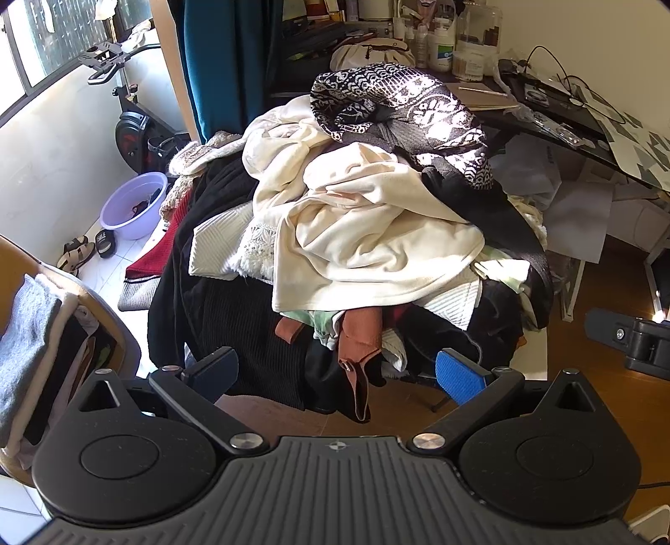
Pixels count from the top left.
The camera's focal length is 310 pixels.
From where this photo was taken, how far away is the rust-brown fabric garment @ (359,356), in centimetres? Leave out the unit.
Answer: 43.0
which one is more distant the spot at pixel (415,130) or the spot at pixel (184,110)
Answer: spot at pixel (184,110)
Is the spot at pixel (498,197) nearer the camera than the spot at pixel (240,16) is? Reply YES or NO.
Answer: YES
